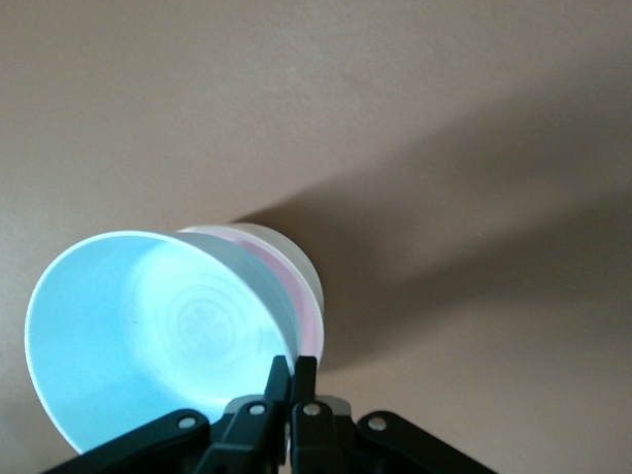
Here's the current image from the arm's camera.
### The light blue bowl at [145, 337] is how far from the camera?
20.2cm

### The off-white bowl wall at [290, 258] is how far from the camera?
22.7cm

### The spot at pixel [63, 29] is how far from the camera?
25.3cm

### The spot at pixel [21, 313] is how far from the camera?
33.9cm

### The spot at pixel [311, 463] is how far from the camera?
8.9cm

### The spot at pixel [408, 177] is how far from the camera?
22.2cm

